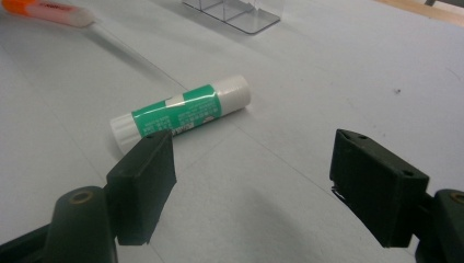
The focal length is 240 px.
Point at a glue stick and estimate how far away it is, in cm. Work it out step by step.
Position in the image: (180, 113)
Edges: (116, 137), (248, 87)
Span in the image = √((248 - 116)² + (137 - 87)²) = 141 px
Real span ≈ 9.5 cm
Distance from the camera = focal length · real span / span in the image = 240 · 9.5 / 141 = 16.2 cm
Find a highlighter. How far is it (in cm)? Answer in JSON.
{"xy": [68, 14], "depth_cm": 26.5}
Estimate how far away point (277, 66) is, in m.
0.227
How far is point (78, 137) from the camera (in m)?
0.172
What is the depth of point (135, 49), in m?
0.243
